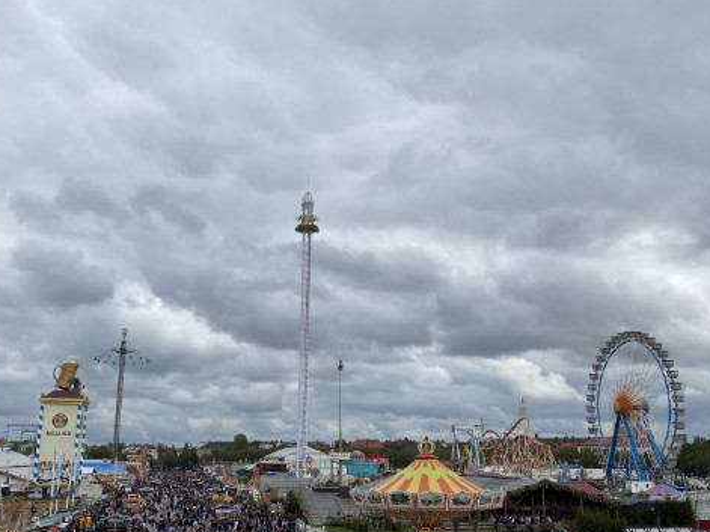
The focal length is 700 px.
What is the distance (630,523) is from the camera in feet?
134

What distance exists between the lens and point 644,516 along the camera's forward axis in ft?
136

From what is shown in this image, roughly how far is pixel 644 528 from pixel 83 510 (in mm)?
35843

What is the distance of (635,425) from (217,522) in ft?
108

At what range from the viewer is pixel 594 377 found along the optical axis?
2144 inches

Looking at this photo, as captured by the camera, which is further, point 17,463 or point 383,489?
point 17,463

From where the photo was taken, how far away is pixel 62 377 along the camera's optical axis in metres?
64.4

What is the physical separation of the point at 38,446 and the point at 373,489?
43.3 m

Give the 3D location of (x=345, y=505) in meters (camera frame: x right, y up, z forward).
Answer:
(-0.67, -18.22, 52.53)

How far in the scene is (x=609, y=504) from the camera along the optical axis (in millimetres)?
42043

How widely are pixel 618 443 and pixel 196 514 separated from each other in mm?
33870

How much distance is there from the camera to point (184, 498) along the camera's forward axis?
6320cm

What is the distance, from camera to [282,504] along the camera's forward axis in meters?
56.4

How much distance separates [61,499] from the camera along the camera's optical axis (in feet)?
163

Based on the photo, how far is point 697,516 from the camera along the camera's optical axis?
148 feet

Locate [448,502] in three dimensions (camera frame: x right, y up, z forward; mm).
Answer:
(3809, -9658, 28053)

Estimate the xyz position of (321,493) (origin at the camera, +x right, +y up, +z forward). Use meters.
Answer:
(-2.87, -19.94, 60.64)

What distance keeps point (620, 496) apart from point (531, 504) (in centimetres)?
613

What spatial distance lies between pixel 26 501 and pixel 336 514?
63.9ft

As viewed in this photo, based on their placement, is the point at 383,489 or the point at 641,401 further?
the point at 641,401

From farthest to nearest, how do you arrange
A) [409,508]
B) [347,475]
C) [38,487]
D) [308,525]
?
[347,475] > [38,487] > [308,525] > [409,508]

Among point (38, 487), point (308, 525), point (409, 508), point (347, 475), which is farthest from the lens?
point (347, 475)

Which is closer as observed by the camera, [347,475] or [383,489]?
[383,489]
